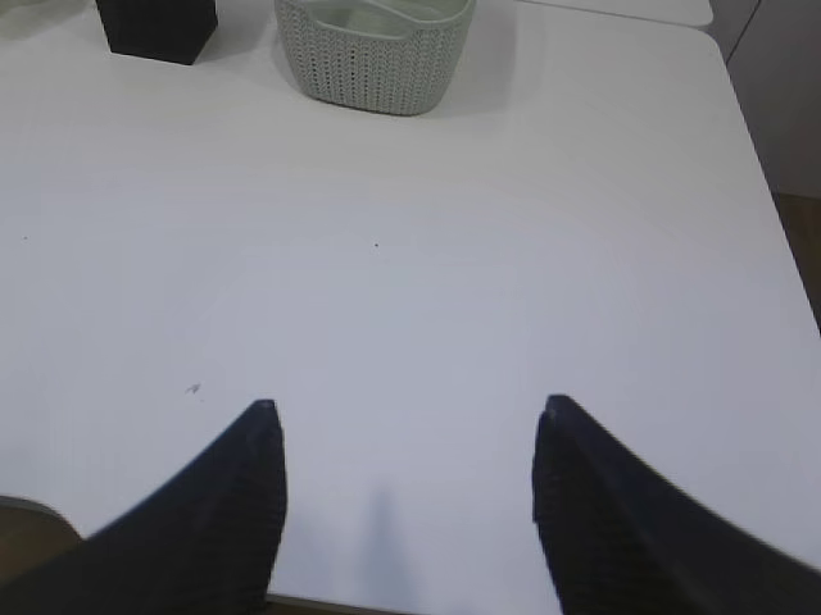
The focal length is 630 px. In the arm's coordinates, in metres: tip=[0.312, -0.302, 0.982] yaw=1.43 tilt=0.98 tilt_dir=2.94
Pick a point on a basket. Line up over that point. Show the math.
Basket: pixel (382, 57)
Where the gripper would land: (358, 572)
Gap right in the picture ≈ 0.007 m
Gap up in the picture ≈ 0.347 m
Picture right, in the arm's axes = (cos(yaw), sin(yaw)) = (cos(1.43), sin(1.43)) = (0.140, 0.990)
Picture up, in the arm's axes = (-sin(yaw), cos(yaw)) = (-0.990, 0.140)
Move = gap right · picture right + gap up · picture up = 0.007 · (0.140, 0.990) + 0.347 · (-0.990, 0.140) = (-0.343, 0.056) m
New position = tip + move = (0.312, -0.302) + (-0.343, 0.056) = (-0.031, -0.246) m
Distance to move = √((-0.343)² + 0.056²) = 0.348 m
Already lined up (within 0.02 m)? 0.348 ≥ 0.02, so no
